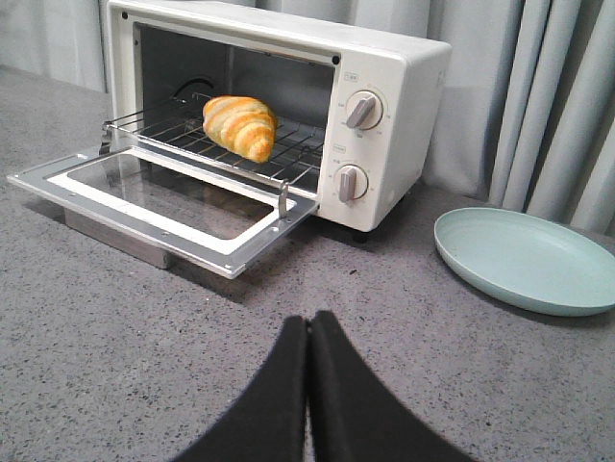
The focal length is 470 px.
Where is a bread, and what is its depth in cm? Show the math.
Position in the image: (240, 122)
Opposite edges: (228, 150), (251, 97)
Span in the image = sqrt((251 - 228)**2 + (150 - 97)**2) = 58 px
Physical span ~ 6.8 cm
Distance = focal length * physical span / span in the image = 470 * 6.8 / 58 = 55.1 cm
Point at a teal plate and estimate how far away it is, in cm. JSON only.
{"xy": [526, 260], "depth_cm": 53.3}
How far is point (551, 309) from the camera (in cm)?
43.0
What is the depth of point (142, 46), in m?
0.571
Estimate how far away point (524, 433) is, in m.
0.322
